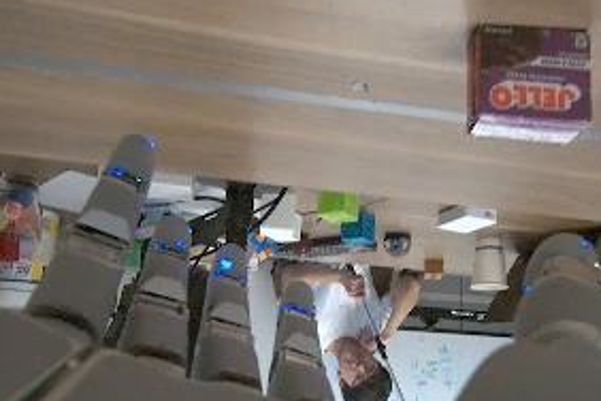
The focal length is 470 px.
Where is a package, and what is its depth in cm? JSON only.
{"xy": [529, 82], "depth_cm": 35.9}
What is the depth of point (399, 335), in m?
2.219
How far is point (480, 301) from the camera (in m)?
2.294
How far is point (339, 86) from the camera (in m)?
0.461
